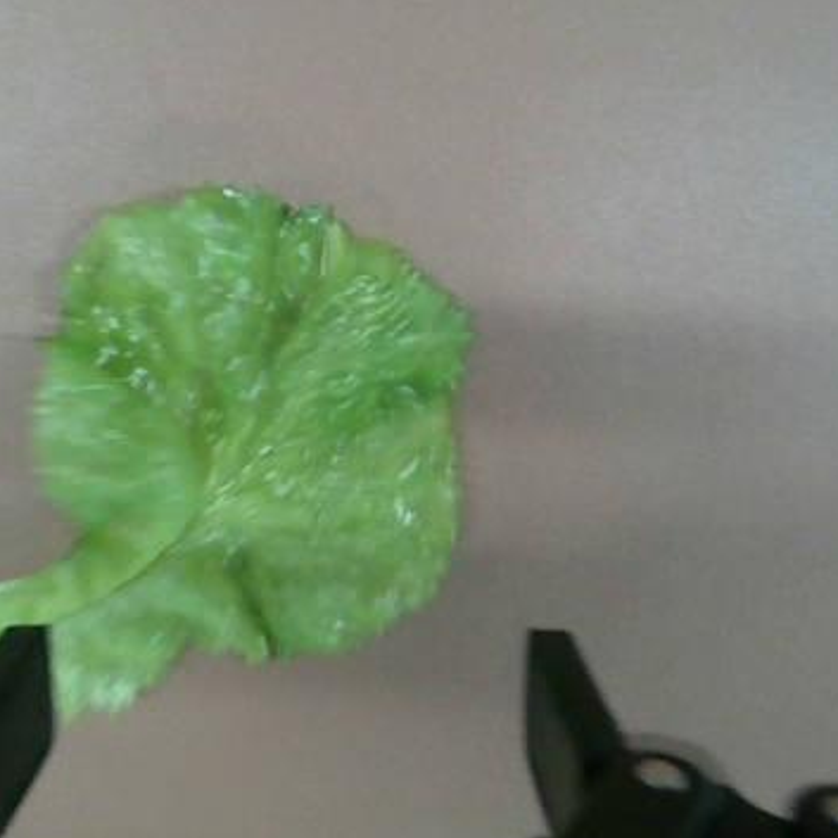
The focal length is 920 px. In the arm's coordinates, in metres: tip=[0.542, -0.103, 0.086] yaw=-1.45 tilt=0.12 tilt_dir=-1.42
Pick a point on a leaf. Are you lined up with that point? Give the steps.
Leaf: at (255, 464)
Going straight down, the gripper lands at: (269, 549)
Offset right in the picture ≈ -0.004 m
Offset up in the picture ≈ 0.025 m
Picture right, in the arm's axes = (cos(yaw), sin(yaw)) = (cos(-1.45), sin(-1.45)) = (0.121, -0.993)
Picture up, in the arm's axes = (-sin(yaw), cos(yaw)) = (0.993, 0.121)
Move = offset right × picture right + offset up × picture up = -0.004 × (0.121, -0.993) + 0.025 × (0.993, 0.121) = (0.024, 0.007) m
New position = tip + move = (0.542, -0.103) + (0.024, 0.007) = (0.566, -0.096) m
Length of the move = √(0.024² + 0.007²) = 0.025 m
Lined up (within 0.02 m)? 0.025 ≥ 0.02, so no
